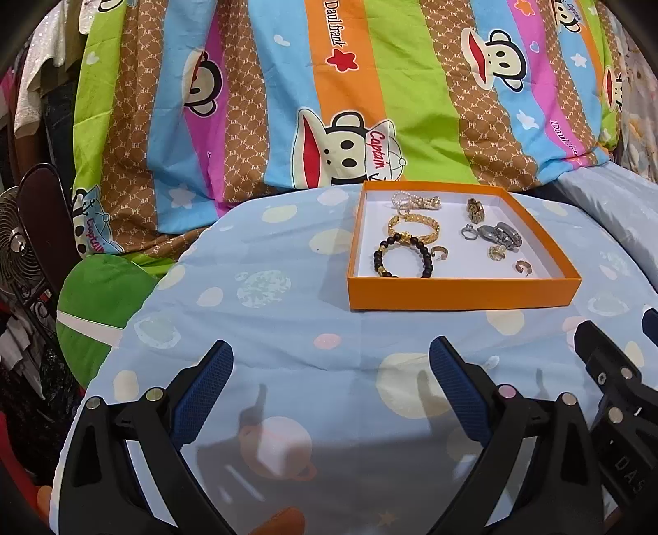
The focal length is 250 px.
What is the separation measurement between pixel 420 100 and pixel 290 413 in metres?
0.538

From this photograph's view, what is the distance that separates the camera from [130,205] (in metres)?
0.391

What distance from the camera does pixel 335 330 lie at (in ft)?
0.595

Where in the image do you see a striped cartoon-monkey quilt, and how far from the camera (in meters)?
(370,103), 0.415 meters

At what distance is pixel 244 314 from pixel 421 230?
0.207 meters

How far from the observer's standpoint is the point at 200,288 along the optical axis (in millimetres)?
241

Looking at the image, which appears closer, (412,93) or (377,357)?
(377,357)

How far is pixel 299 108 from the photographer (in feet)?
1.329

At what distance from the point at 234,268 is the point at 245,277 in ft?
0.082

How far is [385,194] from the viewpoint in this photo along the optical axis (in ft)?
1.095

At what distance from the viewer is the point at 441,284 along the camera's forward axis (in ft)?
0.533

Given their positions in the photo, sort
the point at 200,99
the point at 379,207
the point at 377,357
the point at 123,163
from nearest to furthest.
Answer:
the point at 377,357 → the point at 379,207 → the point at 123,163 → the point at 200,99

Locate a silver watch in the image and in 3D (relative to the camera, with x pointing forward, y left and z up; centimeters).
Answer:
(500, 235), at (23.1, -18.9, 3.6)

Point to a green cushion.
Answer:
(103, 296)

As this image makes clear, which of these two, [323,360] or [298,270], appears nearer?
[323,360]

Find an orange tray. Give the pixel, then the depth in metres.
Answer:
(461, 293), 0.163 metres

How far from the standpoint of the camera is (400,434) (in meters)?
0.115

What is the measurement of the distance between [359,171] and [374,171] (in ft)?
0.095

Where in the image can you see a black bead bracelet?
(401, 255)

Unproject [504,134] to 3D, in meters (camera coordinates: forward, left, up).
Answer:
(0.387, -0.374, 0.283)

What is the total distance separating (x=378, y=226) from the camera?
0.287 m

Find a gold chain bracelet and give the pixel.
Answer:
(415, 226)

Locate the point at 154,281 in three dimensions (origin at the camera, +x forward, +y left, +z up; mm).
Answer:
(419, 349, -28)
